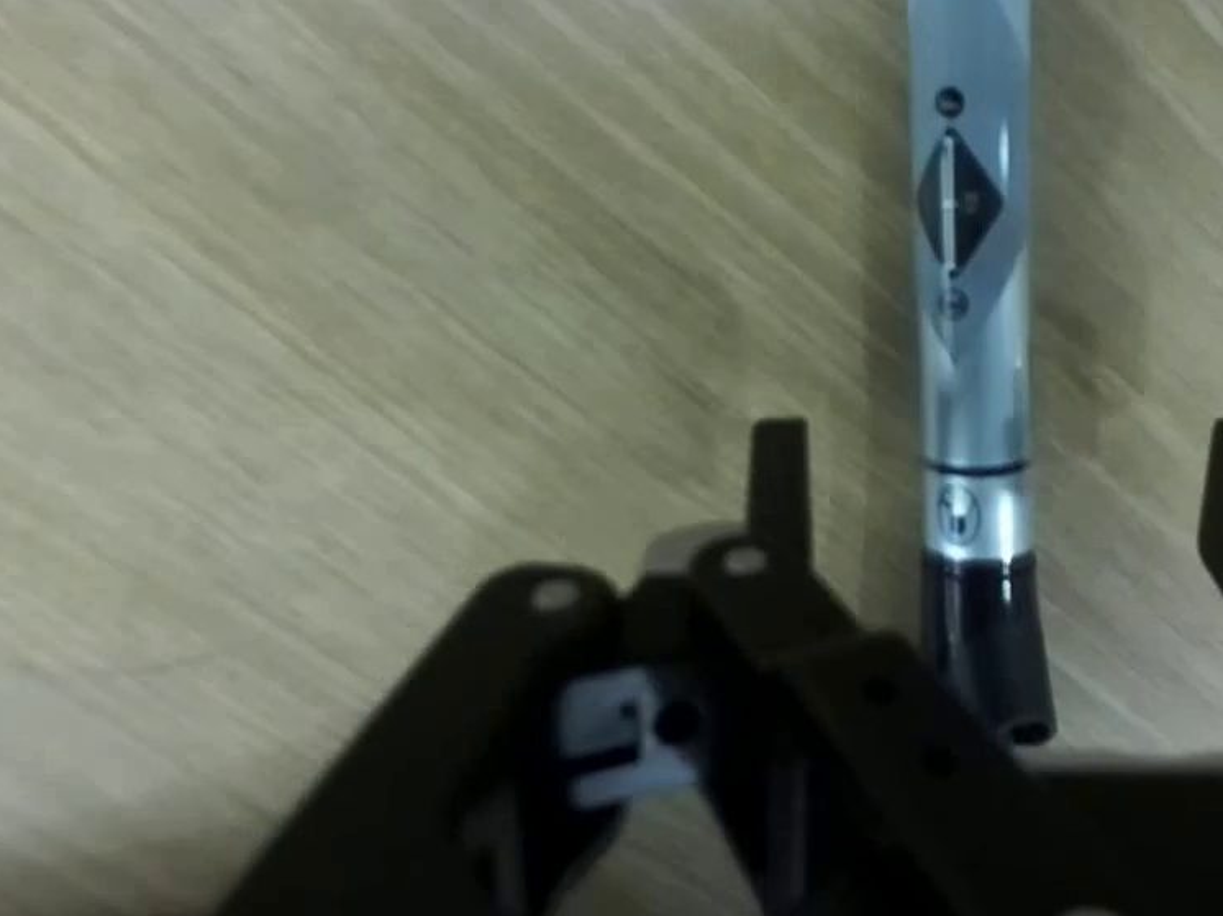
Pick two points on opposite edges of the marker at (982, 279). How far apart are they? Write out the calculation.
Real size ~ 1.5 cm
Edges: (914, 282), (1027, 278)
Size in the image = sqrt((1027 - 914)**2 + (282 - 278)**2) = 113 px
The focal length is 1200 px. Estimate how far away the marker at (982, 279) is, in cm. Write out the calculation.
Distance from the camera = focal length * real size / size in the image = 1200 * 1.5 / 113 = 15.9 cm
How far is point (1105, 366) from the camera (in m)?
0.178
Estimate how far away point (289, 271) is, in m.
0.167
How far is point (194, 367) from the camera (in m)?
0.169
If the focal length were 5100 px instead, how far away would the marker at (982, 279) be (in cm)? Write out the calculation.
Distance from the camera = focal length * real size / size in the image = 5100 * 1.5 / 113 = 67.7 cm
